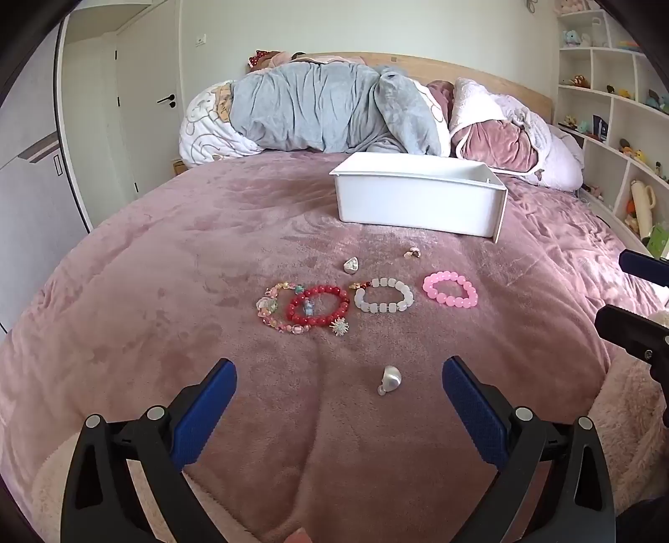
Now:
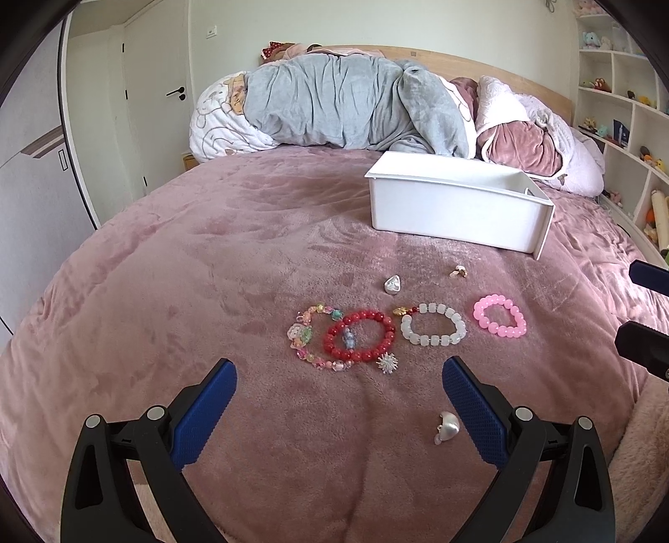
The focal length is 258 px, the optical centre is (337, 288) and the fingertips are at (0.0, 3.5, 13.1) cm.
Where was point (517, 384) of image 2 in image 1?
[463, 346]
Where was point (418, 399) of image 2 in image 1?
[365, 356]
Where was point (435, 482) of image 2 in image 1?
[379, 430]
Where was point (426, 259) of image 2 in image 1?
[384, 243]
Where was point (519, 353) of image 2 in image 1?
[467, 320]
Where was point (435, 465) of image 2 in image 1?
[379, 414]
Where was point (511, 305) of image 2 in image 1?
[464, 280]
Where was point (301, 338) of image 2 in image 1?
[267, 308]
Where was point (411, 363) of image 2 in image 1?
[361, 327]
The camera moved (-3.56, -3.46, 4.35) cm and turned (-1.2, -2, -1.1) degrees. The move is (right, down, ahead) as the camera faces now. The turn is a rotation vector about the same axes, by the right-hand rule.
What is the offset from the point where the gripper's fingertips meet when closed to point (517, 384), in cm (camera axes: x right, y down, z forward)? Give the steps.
Same point in image 1: (463, 346)
Lens distortion: too large to triangulate
Estimated depth ~ 19.0 cm
Right of the camera ~ 17.3 cm
Down from the camera ~ 9.2 cm
Offset = (right, down, depth) - fingertips = (17.3, 9.2, 19.0) - (0.0, 3.5, 13.1) = (17.3, 5.7, 5.9) cm
If I closed now, would that point be between the fingertips? no
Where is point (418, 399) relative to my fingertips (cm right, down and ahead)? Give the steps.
Same point in image 1: (365, 356)
Lens distortion: too large to triangulate
Estimated depth ~ 20.0 cm
Right of the camera ~ 7.0 cm
Down from the camera ~ 9.6 cm
Offset = (right, down, depth) - fingertips = (7.0, 9.6, 20.0) - (0.0, 3.5, 13.1) = (7.0, 6.1, 6.9) cm
If I closed now, would that point be between the fingertips? no
